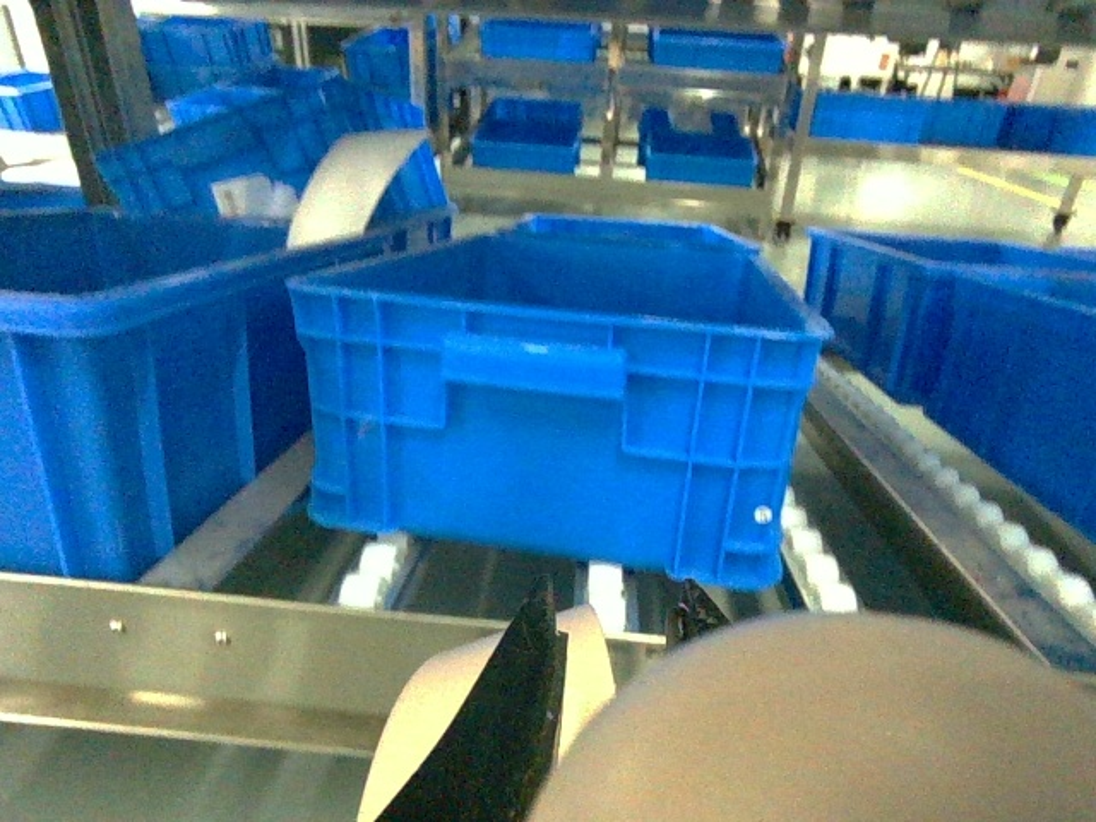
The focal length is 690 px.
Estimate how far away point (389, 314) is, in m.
0.392
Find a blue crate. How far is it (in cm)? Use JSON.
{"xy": [557, 403], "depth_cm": 40.6}
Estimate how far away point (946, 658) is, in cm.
6.7
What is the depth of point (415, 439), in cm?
43.0
